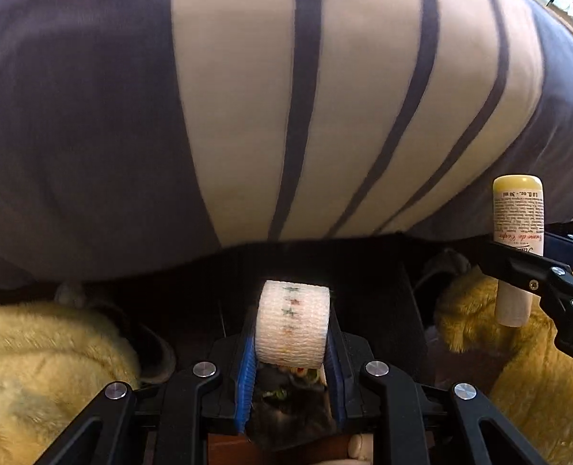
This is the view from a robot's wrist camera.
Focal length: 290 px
The purple-and-white striped cover at (100, 99) and the spot at (175, 153): which one is nearer to the camera? It may not be in the frame, in which case answer 'null'.
purple-and-white striped cover at (100, 99)
How far away does the spot at (172, 368) sit from the point where this was shot (centimeters)? Roughly is fine. Digits only.
40
Locate the bottle and estimate the distance from the camera (centimeters). It may not be in the frame, in which case answer 'null'.
(517, 237), 11 centimeters
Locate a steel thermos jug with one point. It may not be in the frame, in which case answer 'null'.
null
